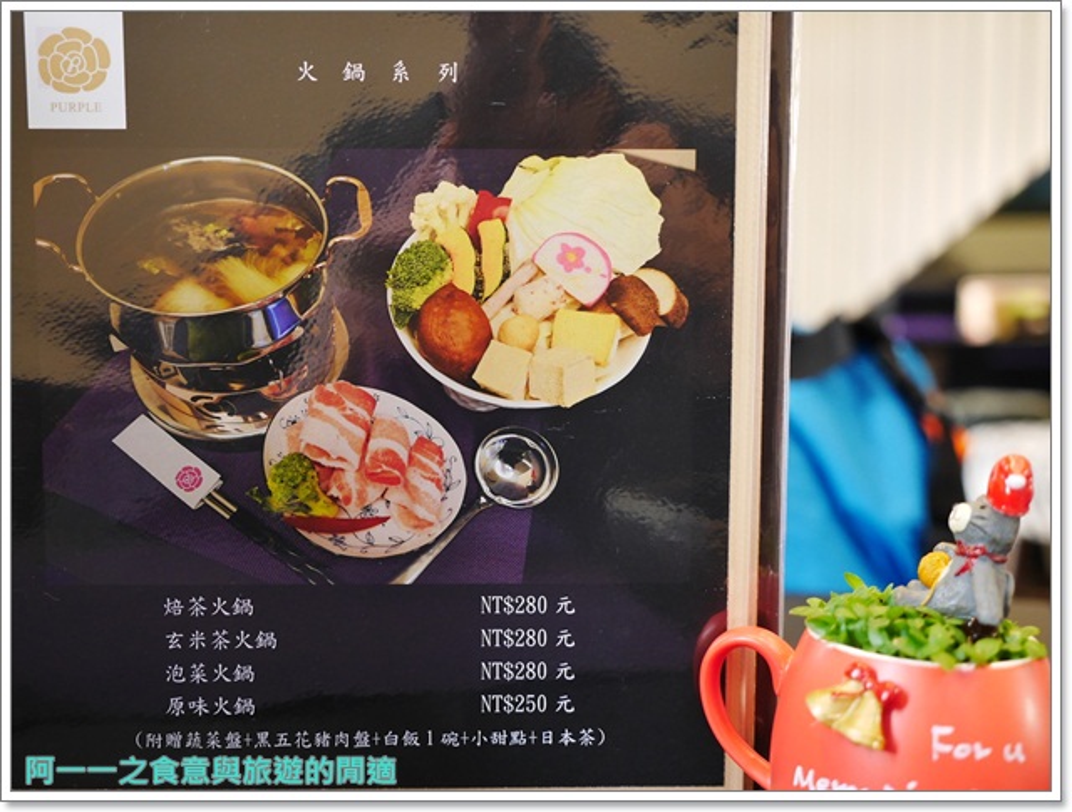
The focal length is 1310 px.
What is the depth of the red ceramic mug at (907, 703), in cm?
40.9
